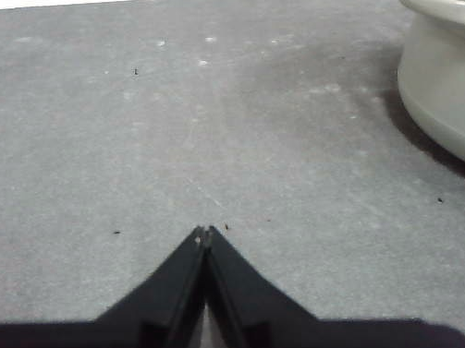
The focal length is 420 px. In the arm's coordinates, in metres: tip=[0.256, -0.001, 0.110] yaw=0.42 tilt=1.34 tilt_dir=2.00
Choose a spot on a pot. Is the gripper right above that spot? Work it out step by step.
Pot: pixel (453, 90)
Where the gripper would land: below the image
Error right in the image ~ 0.163 m
Error up in the image ~ 0.161 m
Image right, in the arm's axes = (cos(yaw), sin(yaw)) = (cos(0.42), sin(0.42)) = (0.913, 0.408)
Image up, in the arm's axes = (-sin(yaw), cos(yaw)) = (-0.408, 0.913)
Move = error right * image right + error up * image up = 0.163 * (0.913, 0.408) + 0.161 * (-0.408, 0.913) = (0.083, 0.213) m
Target = tip + move = (0.256, -0.001) + (0.083, 0.213) = (0.339, 0.212) m
Length of the move = sqrt(0.083**2 + 0.213**2) = 0.229 m
Lined up (within 0.02 m)? 0.229 >= 0.02, so no
